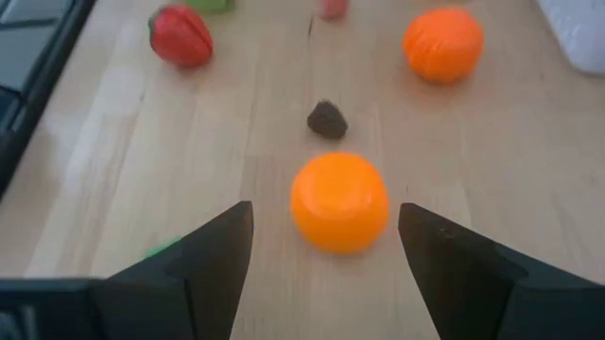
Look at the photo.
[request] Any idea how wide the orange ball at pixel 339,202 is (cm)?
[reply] 5.0cm
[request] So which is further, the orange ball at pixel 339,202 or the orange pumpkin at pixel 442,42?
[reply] the orange pumpkin
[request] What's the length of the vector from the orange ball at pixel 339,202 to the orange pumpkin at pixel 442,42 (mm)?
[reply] 131mm
